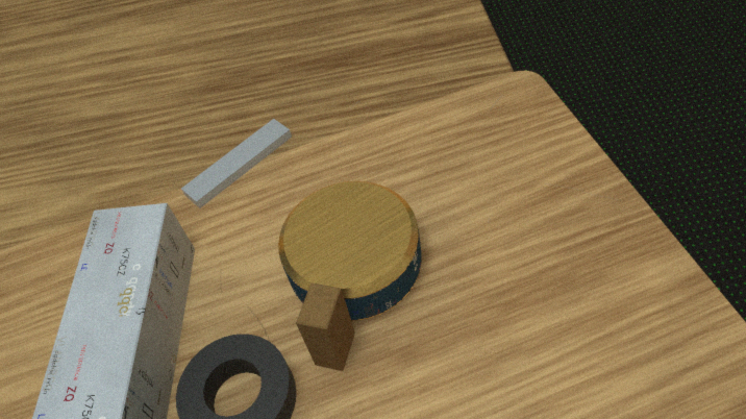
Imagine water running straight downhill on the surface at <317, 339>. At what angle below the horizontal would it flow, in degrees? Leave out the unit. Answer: 90
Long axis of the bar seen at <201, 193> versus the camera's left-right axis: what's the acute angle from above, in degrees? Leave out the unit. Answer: 46
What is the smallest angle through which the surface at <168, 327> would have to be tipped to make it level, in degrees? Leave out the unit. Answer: 90
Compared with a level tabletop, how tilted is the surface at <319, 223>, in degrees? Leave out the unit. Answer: 0
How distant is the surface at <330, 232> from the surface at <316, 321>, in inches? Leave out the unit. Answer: 3
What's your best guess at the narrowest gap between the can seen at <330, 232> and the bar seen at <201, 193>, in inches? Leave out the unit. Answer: 3
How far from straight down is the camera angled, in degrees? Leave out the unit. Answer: 38
